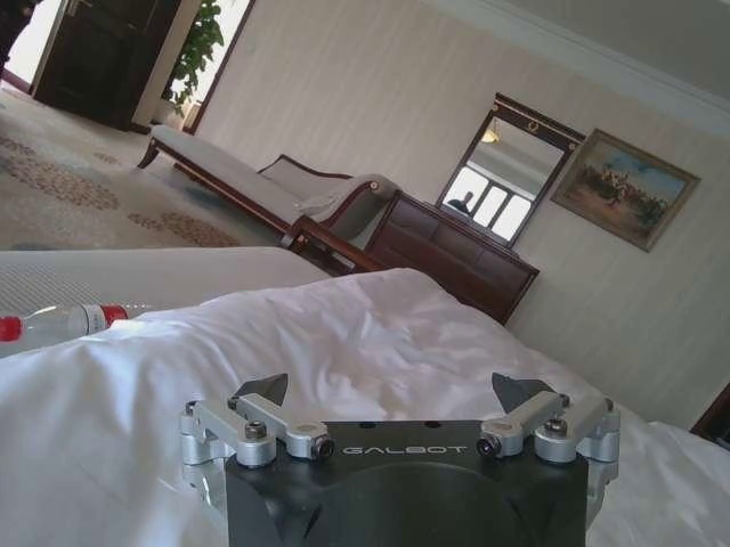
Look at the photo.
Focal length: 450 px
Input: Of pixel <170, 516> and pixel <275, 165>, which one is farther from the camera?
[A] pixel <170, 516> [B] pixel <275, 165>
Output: B
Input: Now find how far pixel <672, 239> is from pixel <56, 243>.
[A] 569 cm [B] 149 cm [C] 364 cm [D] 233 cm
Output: C
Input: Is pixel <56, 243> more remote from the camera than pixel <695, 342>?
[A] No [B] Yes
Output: A
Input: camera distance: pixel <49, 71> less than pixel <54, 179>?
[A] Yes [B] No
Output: B
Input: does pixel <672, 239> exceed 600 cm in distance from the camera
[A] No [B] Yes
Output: A
